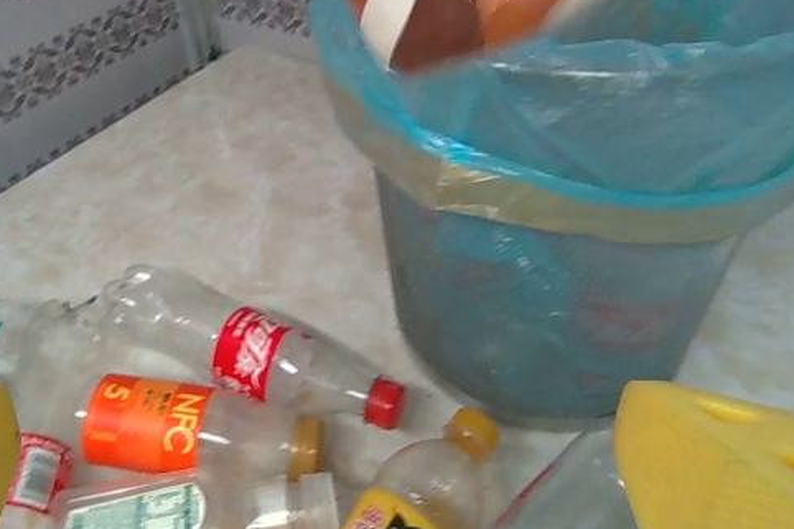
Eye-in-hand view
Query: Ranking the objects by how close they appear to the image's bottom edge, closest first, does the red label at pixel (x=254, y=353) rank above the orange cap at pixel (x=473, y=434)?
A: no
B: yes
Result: A: no
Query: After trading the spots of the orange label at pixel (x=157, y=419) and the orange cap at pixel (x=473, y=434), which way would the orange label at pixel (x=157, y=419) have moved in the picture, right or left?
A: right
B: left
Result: A: right
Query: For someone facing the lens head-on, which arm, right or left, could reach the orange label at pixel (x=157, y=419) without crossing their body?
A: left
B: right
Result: B: right
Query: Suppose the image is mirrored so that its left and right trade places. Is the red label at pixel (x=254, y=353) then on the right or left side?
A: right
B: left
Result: A: right
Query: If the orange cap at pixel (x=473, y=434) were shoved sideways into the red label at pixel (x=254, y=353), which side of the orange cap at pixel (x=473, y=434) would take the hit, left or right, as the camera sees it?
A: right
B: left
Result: B: left
